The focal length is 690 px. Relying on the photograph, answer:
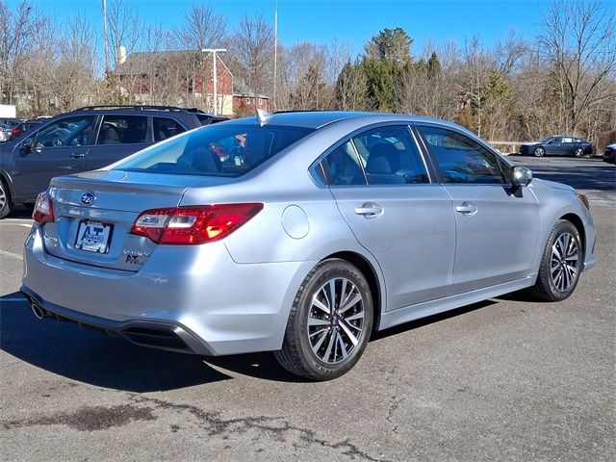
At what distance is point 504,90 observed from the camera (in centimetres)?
5147

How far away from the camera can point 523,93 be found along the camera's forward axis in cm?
5659

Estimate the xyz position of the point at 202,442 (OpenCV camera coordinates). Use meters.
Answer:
(-0.52, 1.05, 3.44)

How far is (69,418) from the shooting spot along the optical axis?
146 inches

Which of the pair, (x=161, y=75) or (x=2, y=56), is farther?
(x=2, y=56)

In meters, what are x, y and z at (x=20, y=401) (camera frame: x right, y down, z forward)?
(-1.62, 0.96, 3.92)

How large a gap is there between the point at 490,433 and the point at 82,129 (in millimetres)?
9141

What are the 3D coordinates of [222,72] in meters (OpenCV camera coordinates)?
(-5.32, -9.89, 43.38)

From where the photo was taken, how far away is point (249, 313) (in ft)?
12.4

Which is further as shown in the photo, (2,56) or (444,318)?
(2,56)

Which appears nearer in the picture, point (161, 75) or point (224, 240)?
point (224, 240)

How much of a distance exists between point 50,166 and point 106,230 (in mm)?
7654

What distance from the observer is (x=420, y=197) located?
4.76m

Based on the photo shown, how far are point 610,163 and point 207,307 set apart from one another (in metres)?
33.0

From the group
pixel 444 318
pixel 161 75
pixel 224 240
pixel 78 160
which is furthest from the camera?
pixel 161 75

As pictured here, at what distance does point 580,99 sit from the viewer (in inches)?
2071

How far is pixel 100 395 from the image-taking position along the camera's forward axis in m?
4.03

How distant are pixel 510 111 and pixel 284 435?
52861mm

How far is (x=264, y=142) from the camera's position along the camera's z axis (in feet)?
14.9

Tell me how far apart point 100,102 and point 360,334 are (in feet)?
92.3

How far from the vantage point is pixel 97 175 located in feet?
14.3

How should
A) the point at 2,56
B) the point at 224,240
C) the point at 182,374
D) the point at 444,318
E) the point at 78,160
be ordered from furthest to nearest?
the point at 2,56 > the point at 78,160 > the point at 444,318 > the point at 182,374 > the point at 224,240

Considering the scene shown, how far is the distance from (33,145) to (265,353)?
7.87 m
